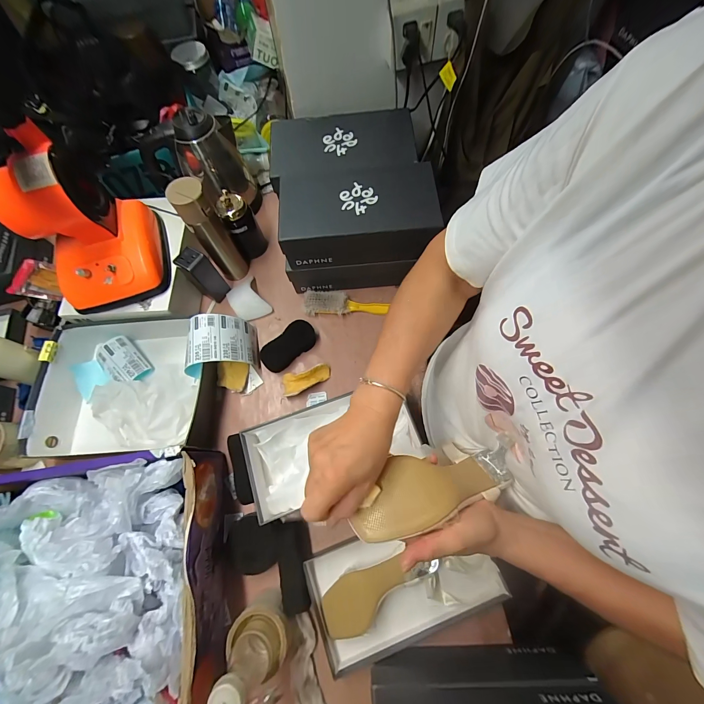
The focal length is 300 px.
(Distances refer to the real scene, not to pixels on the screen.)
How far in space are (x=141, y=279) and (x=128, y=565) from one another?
46.6 centimetres

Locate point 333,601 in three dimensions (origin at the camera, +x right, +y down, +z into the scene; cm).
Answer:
(-3.0, 40.7, 49.5)

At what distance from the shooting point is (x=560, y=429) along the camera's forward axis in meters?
0.230

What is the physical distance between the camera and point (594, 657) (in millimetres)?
589

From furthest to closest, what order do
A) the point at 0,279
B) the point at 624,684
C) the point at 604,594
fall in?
the point at 0,279 → the point at 624,684 → the point at 604,594

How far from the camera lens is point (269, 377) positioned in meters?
0.658

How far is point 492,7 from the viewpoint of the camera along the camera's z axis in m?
0.548

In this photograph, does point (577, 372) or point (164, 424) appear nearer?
point (577, 372)

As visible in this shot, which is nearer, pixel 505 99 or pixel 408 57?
pixel 408 57

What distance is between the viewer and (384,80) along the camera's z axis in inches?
32.38

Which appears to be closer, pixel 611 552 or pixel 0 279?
pixel 611 552

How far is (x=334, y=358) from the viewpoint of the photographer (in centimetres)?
66.8

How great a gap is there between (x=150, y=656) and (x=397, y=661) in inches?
13.75

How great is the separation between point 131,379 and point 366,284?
0.543 m

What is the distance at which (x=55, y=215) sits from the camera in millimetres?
488

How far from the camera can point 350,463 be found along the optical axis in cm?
28.3

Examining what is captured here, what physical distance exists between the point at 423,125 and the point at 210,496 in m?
0.913

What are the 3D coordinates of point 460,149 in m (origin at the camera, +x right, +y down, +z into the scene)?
(0.275, -0.514, 0.770)

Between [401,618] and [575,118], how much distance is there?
0.677 metres

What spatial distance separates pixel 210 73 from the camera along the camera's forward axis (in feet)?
2.579

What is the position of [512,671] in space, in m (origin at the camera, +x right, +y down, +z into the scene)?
(0.224, 0.445, 0.423)

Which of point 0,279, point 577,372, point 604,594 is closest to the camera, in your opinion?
point 577,372

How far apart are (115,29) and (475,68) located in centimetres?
82.1
